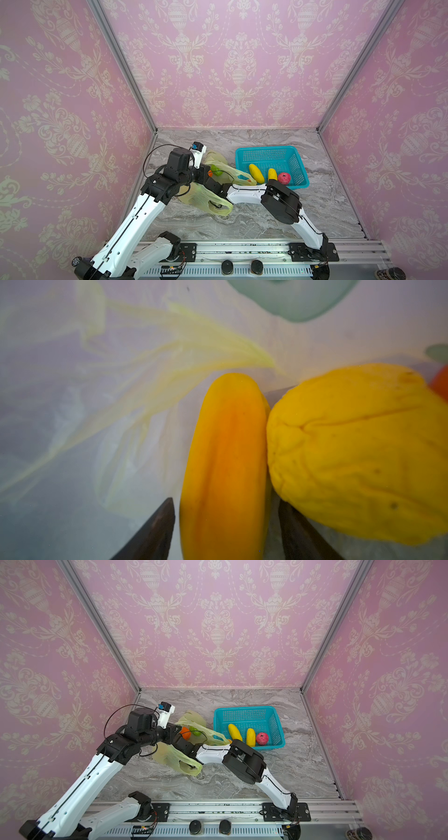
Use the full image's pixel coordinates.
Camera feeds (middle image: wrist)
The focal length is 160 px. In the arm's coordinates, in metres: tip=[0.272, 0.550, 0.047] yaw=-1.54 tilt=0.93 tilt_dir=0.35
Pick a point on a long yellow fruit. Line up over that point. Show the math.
Long yellow fruit: pixel (225, 437)
Where the gripper would land: (223, 506)
Error right in the picture ≈ 0.006 m
Error up in the picture ≈ 0.036 m
Picture right, in the arm's axes = (cos(yaw), sin(yaw)) = (cos(-1.54), sin(-1.54)) = (0.031, -1.000)
Picture up, in the arm's axes = (-sin(yaw), cos(yaw)) = (1.000, 0.031)
Move = error right · picture right + error up · picture up = 0.006 · (0.031, -1.000) + 0.036 · (1.000, 0.031) = (0.036, -0.005) m
Goal = tip + move = (0.272, 0.550) + (0.036, -0.005) = (0.308, 0.545) m
Length of the move = √(0.036² + (-0.005)²) = 0.036 m
Lined up already (within 0.02 m)? 0.036 ≥ 0.02, so no
